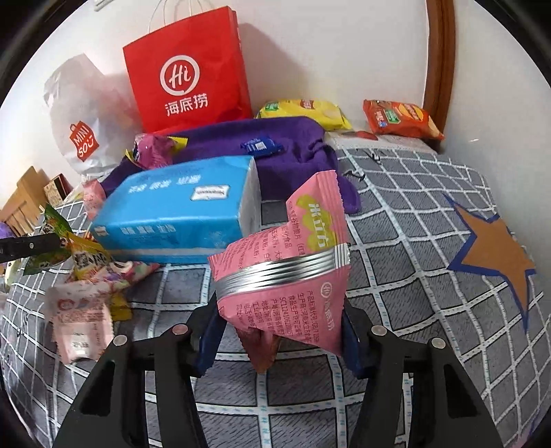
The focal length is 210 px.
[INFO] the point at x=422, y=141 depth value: 0.370 m
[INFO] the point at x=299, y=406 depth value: 0.088 m
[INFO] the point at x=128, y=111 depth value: 0.327 m
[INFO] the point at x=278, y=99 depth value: 0.418 m
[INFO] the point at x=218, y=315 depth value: 0.087 m
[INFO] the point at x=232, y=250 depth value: 0.091 m
